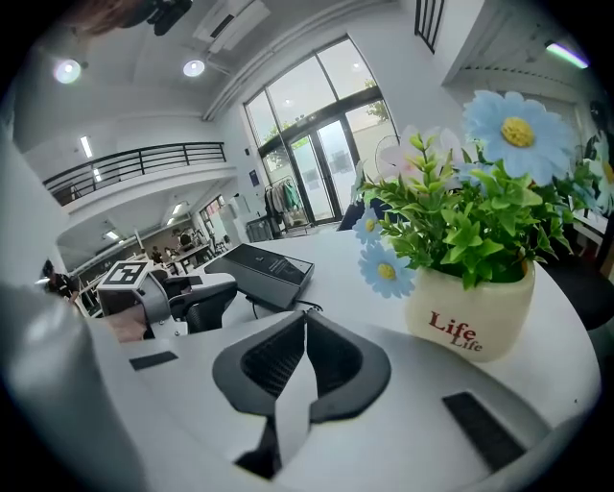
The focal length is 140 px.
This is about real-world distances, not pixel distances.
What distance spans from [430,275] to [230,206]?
5.273 m

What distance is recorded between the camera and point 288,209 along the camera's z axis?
138.91 inches

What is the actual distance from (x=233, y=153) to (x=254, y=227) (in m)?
2.571

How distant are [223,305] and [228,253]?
4.65 inches

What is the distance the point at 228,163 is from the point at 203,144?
3.566 ft

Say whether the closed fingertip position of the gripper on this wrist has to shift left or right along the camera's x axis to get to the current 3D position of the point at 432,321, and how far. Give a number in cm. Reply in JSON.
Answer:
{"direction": "right", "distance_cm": 11.5}

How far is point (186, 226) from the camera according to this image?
5.288 meters

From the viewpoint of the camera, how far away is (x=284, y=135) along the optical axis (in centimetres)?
327.8

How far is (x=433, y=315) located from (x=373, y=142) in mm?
3445

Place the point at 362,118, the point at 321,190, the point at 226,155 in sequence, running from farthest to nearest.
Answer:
1. the point at 226,155
2. the point at 321,190
3. the point at 362,118

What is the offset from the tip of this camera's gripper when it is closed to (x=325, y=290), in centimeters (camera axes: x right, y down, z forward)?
(3.8, 3.2, 13.4)

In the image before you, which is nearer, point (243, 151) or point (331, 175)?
point (331, 175)

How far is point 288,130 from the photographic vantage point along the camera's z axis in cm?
316.8

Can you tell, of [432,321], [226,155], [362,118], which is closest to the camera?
[432,321]

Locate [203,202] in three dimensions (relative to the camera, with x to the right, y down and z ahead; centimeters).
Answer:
(-444.8, -167.3, 535.7)

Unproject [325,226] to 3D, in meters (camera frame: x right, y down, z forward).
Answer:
(0.470, -0.387, 3.709)

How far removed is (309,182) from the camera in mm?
3567

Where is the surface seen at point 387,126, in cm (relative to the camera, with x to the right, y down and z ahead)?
(159.0, -229.4, 223.5)

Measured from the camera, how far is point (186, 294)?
0.162 metres

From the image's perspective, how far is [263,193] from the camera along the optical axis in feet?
13.169

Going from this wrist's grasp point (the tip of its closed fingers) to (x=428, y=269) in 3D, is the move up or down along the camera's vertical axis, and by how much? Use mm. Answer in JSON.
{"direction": "up", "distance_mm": 31}

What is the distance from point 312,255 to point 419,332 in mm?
310

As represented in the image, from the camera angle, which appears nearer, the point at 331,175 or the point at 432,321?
the point at 432,321

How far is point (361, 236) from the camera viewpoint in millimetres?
119

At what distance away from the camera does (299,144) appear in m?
3.266

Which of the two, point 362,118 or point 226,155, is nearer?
point 362,118

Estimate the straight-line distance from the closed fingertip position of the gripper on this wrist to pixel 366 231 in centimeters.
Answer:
8.3
